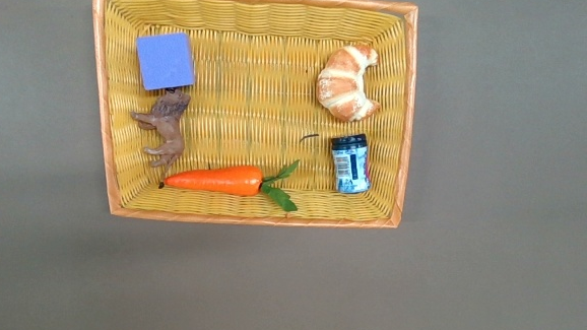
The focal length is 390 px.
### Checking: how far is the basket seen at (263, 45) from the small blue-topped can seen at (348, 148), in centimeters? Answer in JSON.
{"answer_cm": 18.2}

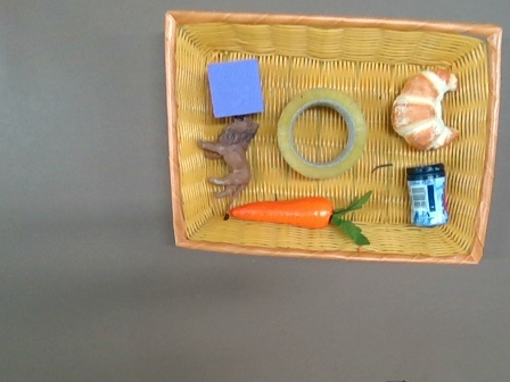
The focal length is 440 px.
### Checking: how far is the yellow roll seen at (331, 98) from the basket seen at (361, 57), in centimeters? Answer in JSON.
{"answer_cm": 6.8}

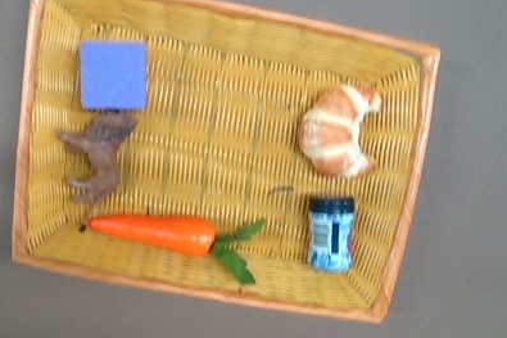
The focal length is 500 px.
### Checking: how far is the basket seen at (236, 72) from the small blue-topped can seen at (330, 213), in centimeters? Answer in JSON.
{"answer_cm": 17.9}

